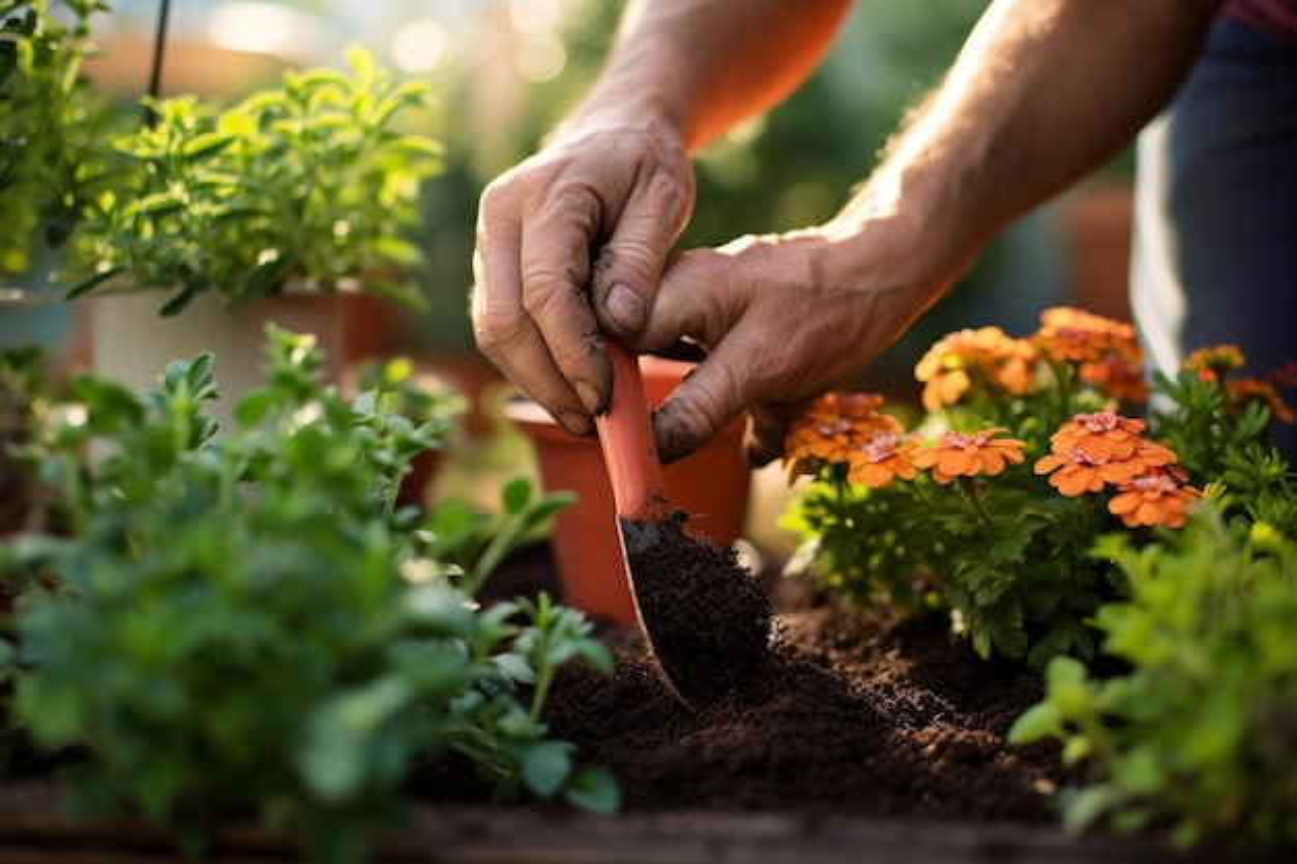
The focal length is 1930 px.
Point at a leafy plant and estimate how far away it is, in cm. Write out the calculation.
Location: (1020, 479)
Edge pixels: (792, 562), (1281, 400)
Size in pixels = √((1281 − 792)² + (562 − 400)²) = 515 px
Real size ≈ 27.6 cm
Depth = focal length × real size ÷ size in pixels = 1930 × 27.6 ÷ 515 = 103.4 cm
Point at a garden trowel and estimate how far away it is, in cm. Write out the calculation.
Location: (676, 564)
Edge pixels: (606, 340), (726, 693)
Size in pixels = √((726 − 606)² + (693 − 340)²) = 373 px
Real size ≈ 18.4 cm
Depth = focal length × real size ÷ size in pixels = 1930 × 18.4 ÷ 373 = 95.2 cm
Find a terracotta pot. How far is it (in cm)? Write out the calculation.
Location: (595, 510)
Edge pixels: (550, 539), (740, 440)
Size in pixels = √((740 − 550)² + (539 − 440)²) = 214 px
Real size ≈ 13.2 cm
Depth = focal length × real size ÷ size in pixels = 1930 × 13.2 ÷ 214 = 119.0 cm
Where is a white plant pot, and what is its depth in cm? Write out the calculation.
Location: (208, 330)
Edge pixels: (92, 340), (342, 334)
Size in pixels = √((342 − 92)² + (340 − 334)²) = 250 px
Real size ≈ 15.0 cm
Depth = focal length × real size ÷ size in pixels = 1930 × 15.0 ÷ 250 = 115.8 cm
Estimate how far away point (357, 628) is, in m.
0.739
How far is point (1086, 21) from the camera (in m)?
1.199
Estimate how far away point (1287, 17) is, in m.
1.394
